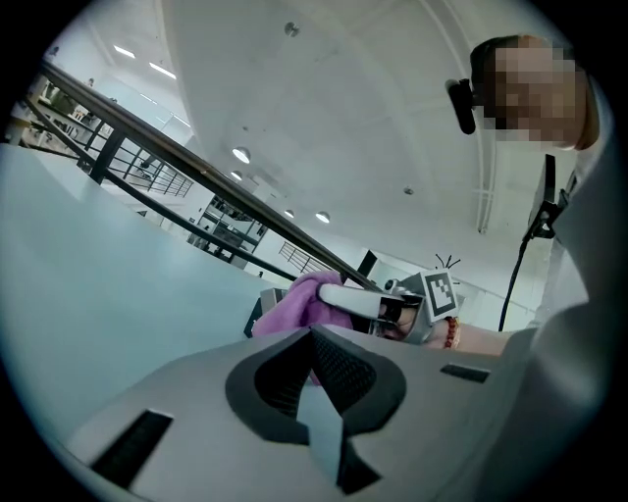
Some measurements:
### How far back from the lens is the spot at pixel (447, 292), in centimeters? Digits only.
16

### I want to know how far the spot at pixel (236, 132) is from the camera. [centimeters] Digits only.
327

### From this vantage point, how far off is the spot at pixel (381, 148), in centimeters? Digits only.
249

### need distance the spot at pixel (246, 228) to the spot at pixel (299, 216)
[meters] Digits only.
2.54

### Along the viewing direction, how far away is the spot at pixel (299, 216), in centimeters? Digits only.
658

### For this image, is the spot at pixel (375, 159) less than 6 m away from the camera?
yes

